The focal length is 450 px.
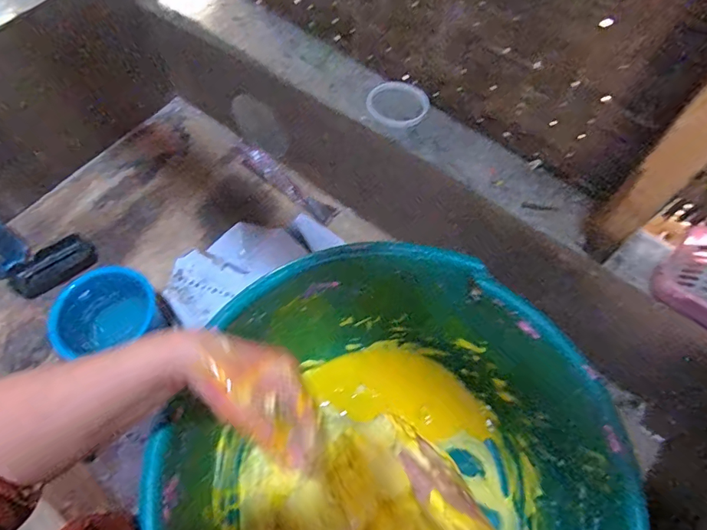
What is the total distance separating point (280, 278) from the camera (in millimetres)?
480

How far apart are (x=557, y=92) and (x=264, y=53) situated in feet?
1.577

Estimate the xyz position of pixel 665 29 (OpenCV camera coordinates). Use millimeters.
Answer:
(288, -217, 414)

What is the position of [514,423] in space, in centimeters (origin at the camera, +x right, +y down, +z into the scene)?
(19.7, 19.3, 54.9)

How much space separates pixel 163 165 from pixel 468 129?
0.503m

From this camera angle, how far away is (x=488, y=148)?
0.651 metres

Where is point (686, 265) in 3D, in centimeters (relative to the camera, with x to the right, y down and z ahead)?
(39.9, 0.0, 53.9)

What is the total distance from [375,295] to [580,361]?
0.238 metres

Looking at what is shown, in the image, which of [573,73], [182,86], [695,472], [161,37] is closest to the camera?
[695,472]

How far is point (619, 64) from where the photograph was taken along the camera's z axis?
46.9 centimetres

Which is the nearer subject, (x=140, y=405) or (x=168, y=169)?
(x=140, y=405)

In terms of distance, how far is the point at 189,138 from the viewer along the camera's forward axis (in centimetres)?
79.5

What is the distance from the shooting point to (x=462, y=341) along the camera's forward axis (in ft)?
1.875

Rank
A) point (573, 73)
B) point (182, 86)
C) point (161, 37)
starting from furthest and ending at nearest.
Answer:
point (182, 86), point (161, 37), point (573, 73)

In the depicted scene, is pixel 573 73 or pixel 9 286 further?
pixel 9 286

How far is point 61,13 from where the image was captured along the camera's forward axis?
0.608 metres

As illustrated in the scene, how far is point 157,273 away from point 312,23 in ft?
1.568

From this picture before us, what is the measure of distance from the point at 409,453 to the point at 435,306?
0.205 meters

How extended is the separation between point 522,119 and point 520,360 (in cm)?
31.8

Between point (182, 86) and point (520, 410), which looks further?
point (182, 86)

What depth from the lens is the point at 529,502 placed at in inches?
20.08

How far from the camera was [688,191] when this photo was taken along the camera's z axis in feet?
1.744

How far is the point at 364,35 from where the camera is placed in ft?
2.266
